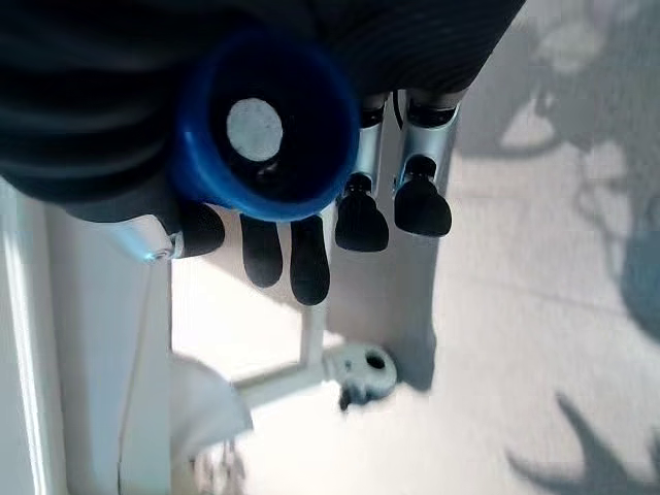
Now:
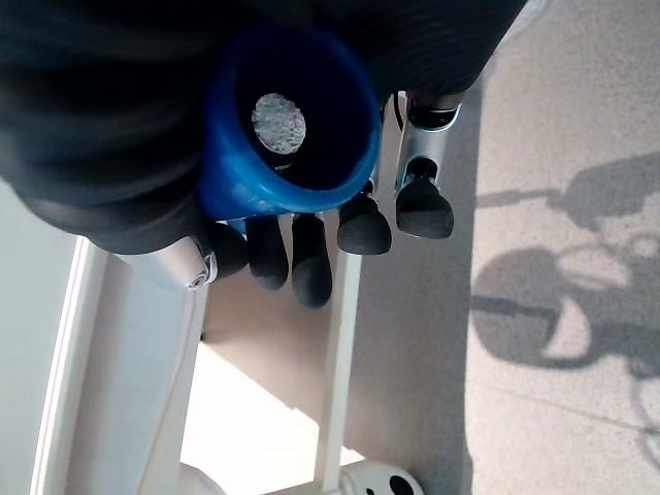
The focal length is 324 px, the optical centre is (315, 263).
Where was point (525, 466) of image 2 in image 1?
[480, 338]
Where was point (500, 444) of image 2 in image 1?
[461, 322]
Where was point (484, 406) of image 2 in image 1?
[449, 292]
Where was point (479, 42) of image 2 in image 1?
on the gripper
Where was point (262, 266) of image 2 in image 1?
moved
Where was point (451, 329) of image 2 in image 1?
hidden
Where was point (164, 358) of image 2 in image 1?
[137, 270]
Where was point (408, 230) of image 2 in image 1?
on the gripper
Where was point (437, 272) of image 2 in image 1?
hidden
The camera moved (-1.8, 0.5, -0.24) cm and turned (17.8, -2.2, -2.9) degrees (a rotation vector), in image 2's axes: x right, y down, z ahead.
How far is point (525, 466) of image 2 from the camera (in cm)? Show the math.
In image 1: (480, 338)
Lens distortion: small
With the camera's turn undone = (480, 338) rotated by (-17.8, 2.2, 2.9) degrees = (513, 470)
Disparity in x = 513 − 525 = -12 px
Pixels from centre = 513 − 315 = 198 px
Depth = (focal length × move right − pixels from centre × move ahead) ÷ disparity = (324 × (-1.8) − 198 × (-0.24)) ÷ (-12) = (-583.2 − (-47.52)) ÷ (-12) = -535.68 ÷ (-12) = 44.6 cm
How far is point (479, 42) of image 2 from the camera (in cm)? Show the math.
In image 1: it moves with the camera, so can't triangulate
Depth by eye ≈ 7.4 cm
